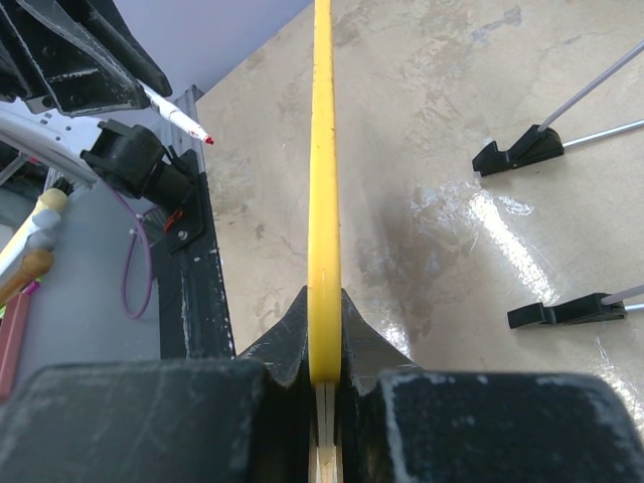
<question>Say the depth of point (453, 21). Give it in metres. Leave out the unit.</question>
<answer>0.488</answer>
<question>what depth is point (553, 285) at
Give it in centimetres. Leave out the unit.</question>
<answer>30.7</answer>
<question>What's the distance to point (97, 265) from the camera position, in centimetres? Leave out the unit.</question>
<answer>68.5</answer>
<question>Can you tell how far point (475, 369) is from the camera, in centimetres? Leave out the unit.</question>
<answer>31.1</answer>
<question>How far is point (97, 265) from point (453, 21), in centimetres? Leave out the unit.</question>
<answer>67.1</answer>
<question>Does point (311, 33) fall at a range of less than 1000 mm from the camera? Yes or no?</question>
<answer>yes</answer>
